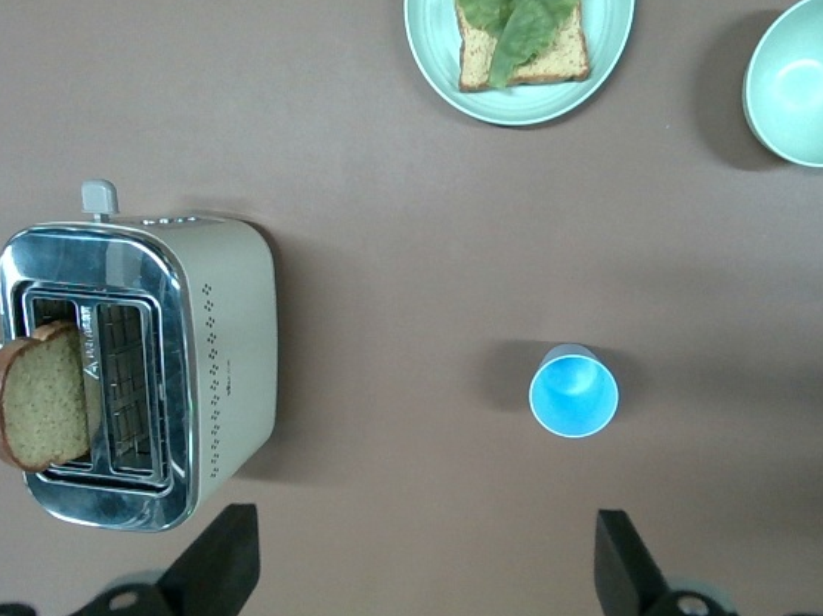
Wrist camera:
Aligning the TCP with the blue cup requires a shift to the right.
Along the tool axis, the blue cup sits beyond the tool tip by 40 cm.
